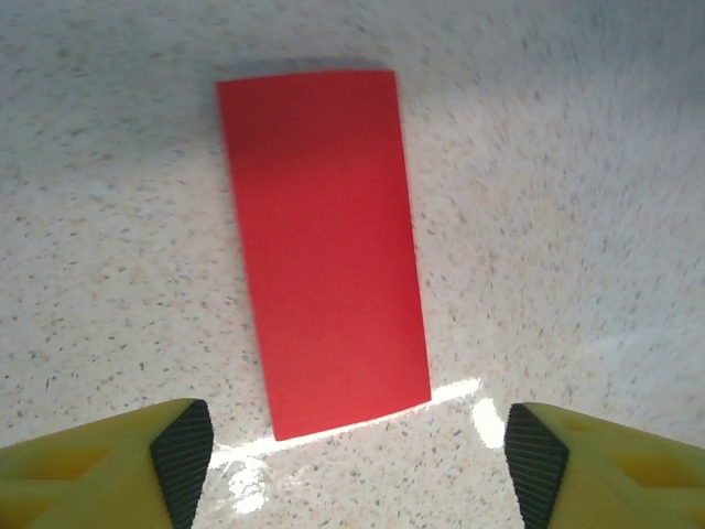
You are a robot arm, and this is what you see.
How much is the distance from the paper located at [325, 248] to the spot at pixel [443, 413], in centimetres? I get 13 centimetres.
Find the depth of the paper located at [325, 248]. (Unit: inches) About 10 inches from the camera.
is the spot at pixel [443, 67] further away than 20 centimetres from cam Yes
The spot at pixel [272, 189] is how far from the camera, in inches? Approximately 9 inches.
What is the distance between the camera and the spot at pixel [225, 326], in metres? About 0.24 metres from the camera.
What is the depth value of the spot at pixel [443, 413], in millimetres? It's 263 millimetres away.
